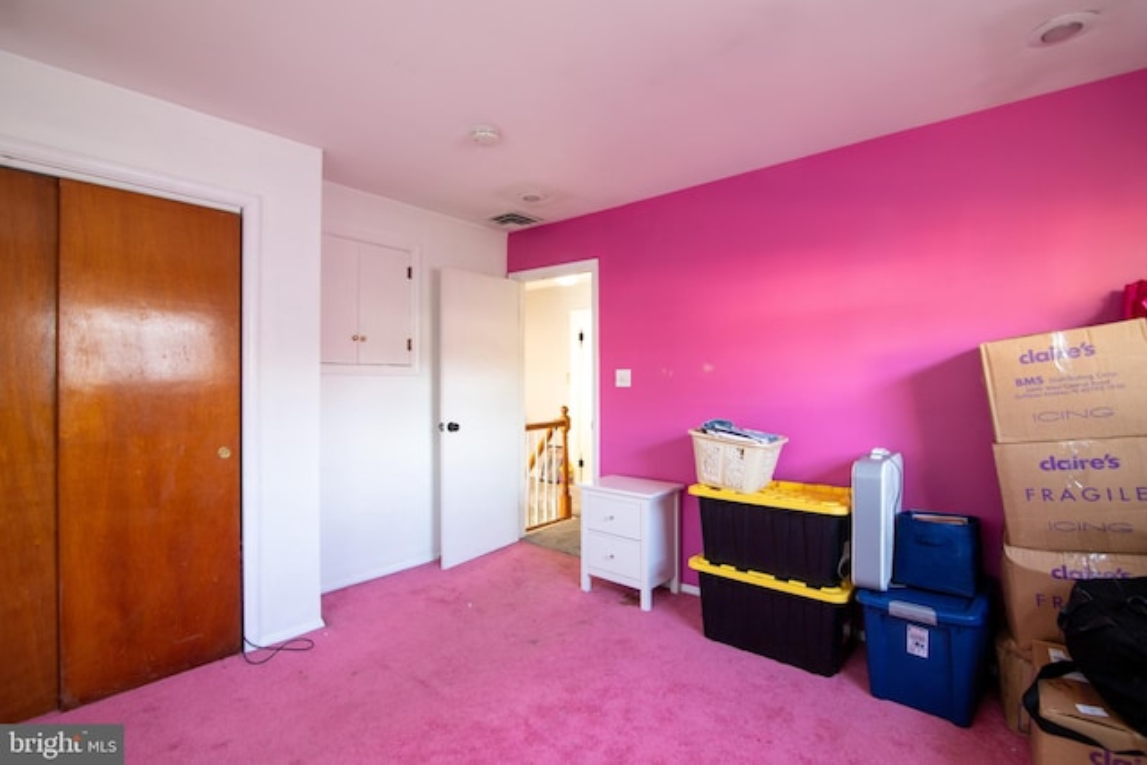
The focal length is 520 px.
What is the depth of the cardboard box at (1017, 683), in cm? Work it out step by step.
Edge pixels: (1011, 635), (1019, 734)
Physical size: about 36.5 cm
Apparent size = sqrt((1019 - 1011)^2 + (734 - 635)^2) = 99 px
Distance from the camera = focal length * physical size / apparent size = 520 * 36.5 / 99 = 191.7 cm
